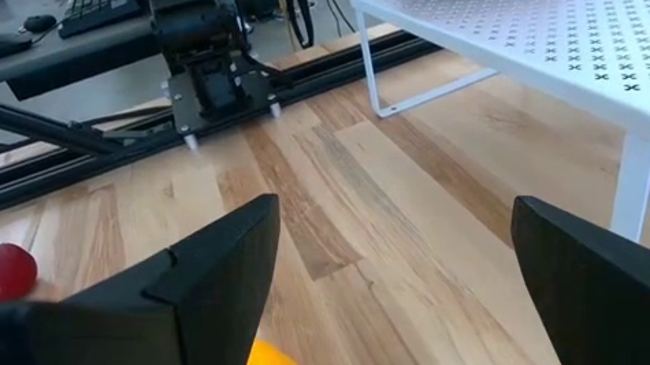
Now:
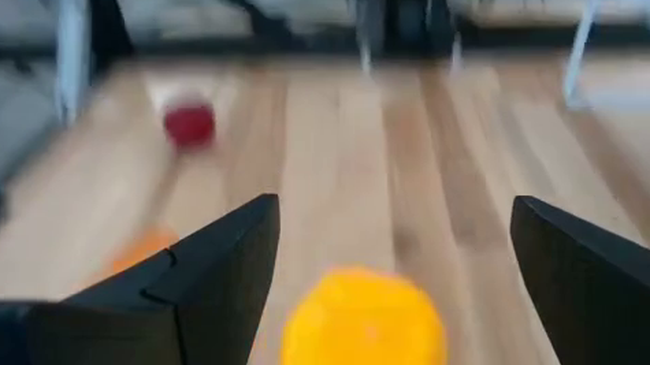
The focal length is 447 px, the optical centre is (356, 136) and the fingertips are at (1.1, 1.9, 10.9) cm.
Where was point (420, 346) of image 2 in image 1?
out of view
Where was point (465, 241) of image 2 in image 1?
[322, 273]
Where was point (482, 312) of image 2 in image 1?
[353, 334]
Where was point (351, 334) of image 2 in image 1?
out of view
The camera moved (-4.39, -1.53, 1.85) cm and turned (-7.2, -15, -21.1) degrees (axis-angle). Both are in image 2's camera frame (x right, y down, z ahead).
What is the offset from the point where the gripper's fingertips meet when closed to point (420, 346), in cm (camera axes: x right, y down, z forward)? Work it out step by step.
In image 1: out of view, so can't triangulate
Estimated depth ≈ 17.9 cm
Right of the camera = (x − centre x) × depth ÷ focal length = (420 − 356) × 17.9 ÷ 447 = 2.6 cm
Down from the camera = (y − centre y) × depth ÷ focal length = (346 − 136) × 17.9 ÷ 447 = 8.4 cm
Offset = (right, down, depth) − fingertips = (2.6, 8.4, 17.9) − (1.1, 1.9, 10.9) = (1.5, 6.5, 7.0) cm
Would closing now pinch that exact spot? no
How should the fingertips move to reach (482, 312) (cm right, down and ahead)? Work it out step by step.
In image 1: (353, 334)
Lens distortion: small
Corrected for the turn = (353, 334) rotated by (7.2, 15, 21.1) degrees = (407, 280)
Parallax in x = 407 − 482 = -75 px
Pixels from centre = 407 − 356 = 51 px
Depth = (focal length × move right − pixels from centre × move ahead) ÷ parallax = (447 × (-4.39) − 51 × 1.85) ÷ (-75) = (-1962.33 − 94.35) ÷ (-75) = -2056.68 ÷ (-75) = 27.4 cm
Right of the camera = (x − centre x) × depth ÷ focal length = (482 − 356) × 27.4 ÷ 447 = 7.7 cm
Down from the camera = (y − centre y) × depth ÷ focal length = (312 − 136) × 27.4 ÷ 447 = 10.8 cm
Offset = (right, down, depth) − fingertips = (7.7, 10.8, 27.4) − (1.1, 1.9, 10.9) = (6.6, 8.9, 16.5) cm
Would closing now pinch that exact spot? no
